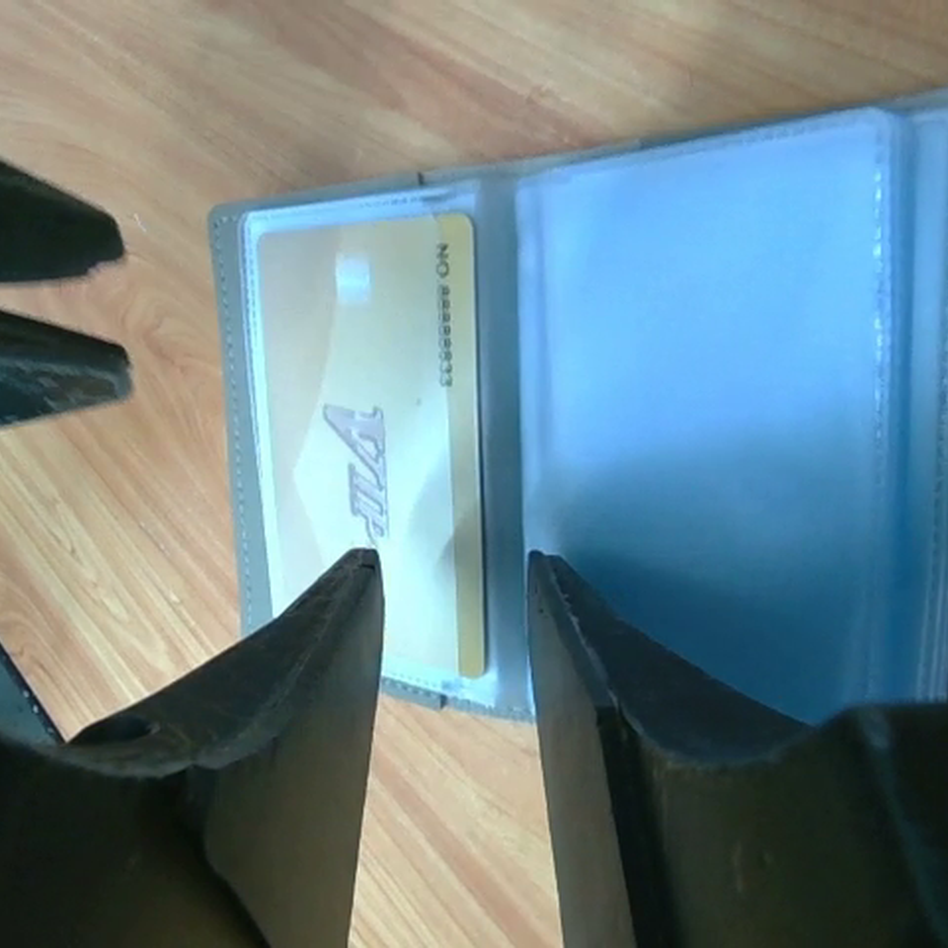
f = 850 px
fingers to the tan credit card seen at column 368, row 439 forward along the tool axis (cm) = 3
fingertip distance (the card holder seen at column 787, row 295) (cm) = 7
lateral correction for the tan credit card seen at column 368, row 439 = left
